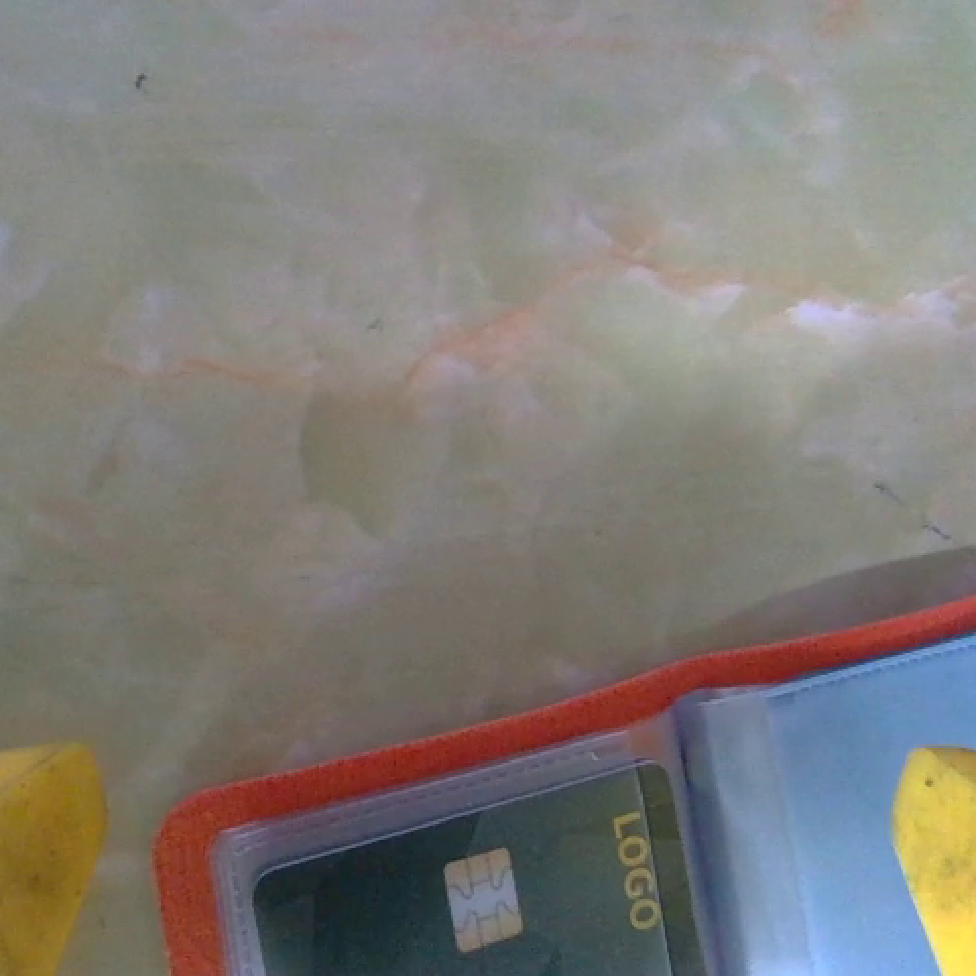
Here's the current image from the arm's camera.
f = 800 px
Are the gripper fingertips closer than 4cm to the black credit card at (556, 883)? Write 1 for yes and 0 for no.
1

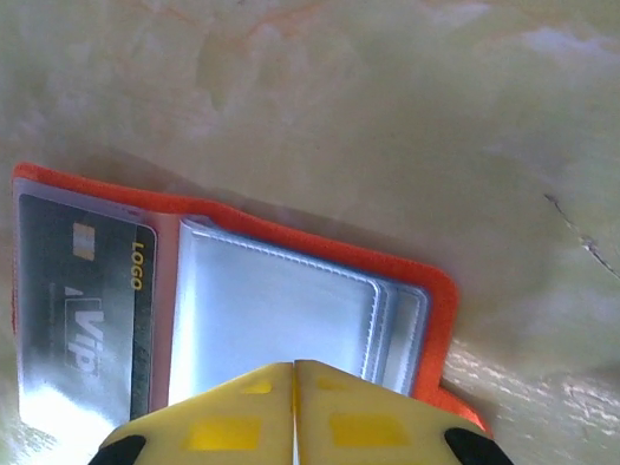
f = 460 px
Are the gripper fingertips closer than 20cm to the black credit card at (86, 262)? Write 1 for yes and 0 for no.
1

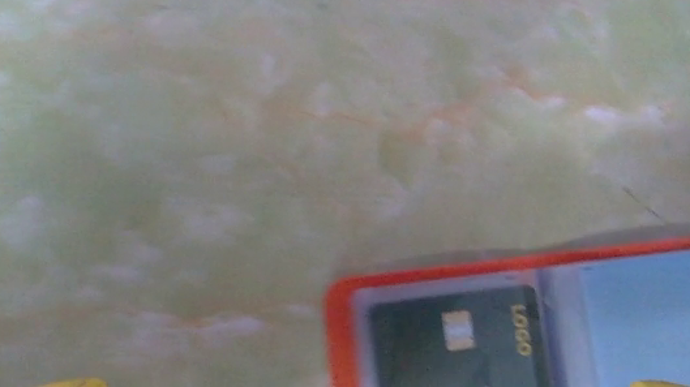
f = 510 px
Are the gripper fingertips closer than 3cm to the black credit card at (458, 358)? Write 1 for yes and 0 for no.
0

